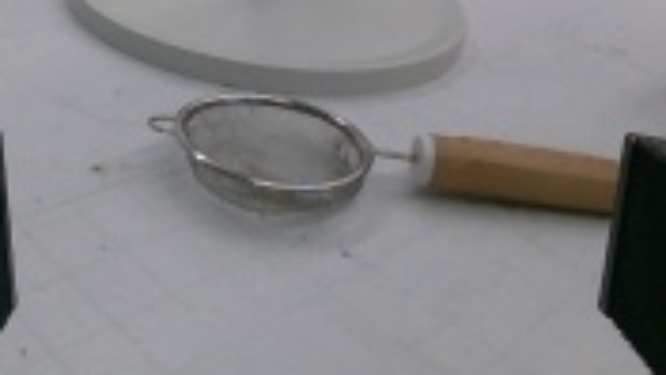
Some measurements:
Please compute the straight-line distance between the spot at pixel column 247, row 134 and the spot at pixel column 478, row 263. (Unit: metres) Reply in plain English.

Approximately 0.098 m.

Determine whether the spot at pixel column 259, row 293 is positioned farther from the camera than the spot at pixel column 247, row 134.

no

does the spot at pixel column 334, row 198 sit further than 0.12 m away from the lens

yes

